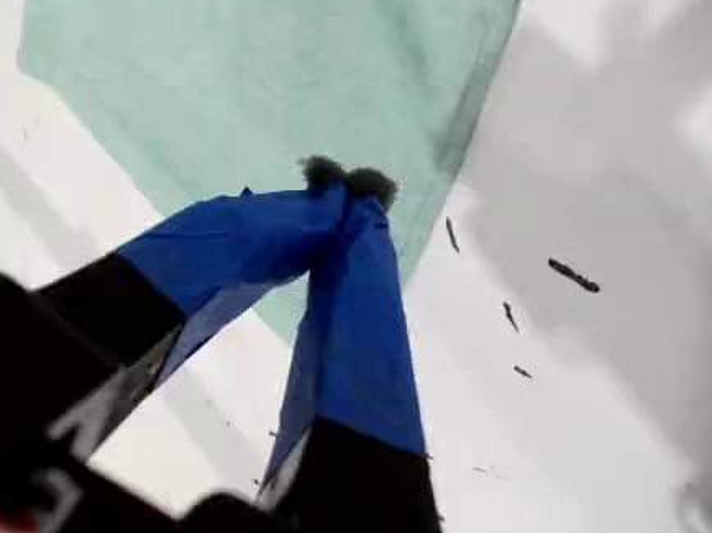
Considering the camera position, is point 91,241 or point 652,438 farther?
point 91,241

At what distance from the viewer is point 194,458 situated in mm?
387

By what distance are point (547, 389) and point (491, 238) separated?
48mm

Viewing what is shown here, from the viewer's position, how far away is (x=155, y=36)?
0.345 metres

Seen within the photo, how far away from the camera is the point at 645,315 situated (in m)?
0.218

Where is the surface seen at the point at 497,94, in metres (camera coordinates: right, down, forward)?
(0.041, -0.050, 0.233)

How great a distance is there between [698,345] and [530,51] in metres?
0.089

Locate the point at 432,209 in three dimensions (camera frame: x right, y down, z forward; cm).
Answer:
(2.4, -1.9, 25.9)

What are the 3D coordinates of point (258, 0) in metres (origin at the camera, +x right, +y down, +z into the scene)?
(-0.036, -0.098, 0.293)

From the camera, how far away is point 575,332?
0.765 feet

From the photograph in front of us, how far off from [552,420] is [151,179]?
214 millimetres

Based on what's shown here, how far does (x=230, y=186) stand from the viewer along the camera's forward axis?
32.8cm

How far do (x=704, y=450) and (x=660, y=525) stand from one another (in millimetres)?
28

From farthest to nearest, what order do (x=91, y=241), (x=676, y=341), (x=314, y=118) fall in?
(x=91, y=241) → (x=314, y=118) → (x=676, y=341)

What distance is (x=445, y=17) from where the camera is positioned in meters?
0.239

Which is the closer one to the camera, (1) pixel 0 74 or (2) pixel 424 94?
(2) pixel 424 94

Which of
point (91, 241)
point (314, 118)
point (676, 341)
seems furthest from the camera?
point (91, 241)

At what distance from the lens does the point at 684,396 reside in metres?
0.216

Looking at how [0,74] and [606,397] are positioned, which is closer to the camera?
[606,397]

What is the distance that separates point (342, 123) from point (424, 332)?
0.253 ft

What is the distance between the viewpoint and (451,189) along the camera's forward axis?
0.251 meters

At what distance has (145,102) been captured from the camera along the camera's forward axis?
1.178 feet

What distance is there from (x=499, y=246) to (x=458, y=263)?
1.7 cm
